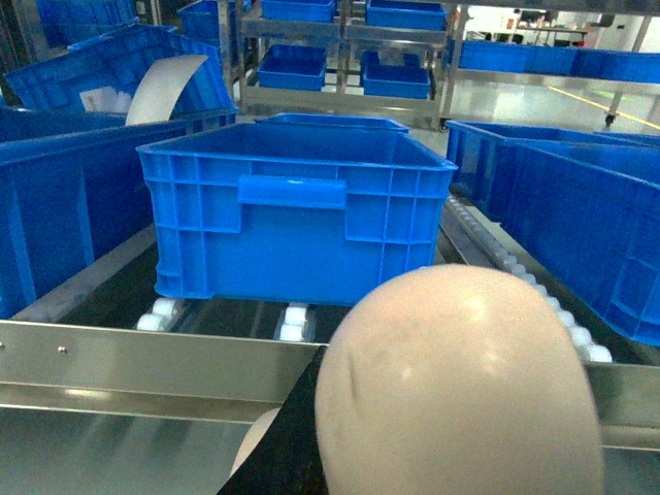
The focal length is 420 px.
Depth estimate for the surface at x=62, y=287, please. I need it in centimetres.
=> 43.5
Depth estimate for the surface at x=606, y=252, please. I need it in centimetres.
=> 48.0
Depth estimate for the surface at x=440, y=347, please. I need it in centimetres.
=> 7.3
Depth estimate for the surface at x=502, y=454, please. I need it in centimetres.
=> 6.4
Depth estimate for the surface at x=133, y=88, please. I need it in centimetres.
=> 79.6
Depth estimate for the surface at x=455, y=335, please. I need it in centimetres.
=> 7.4
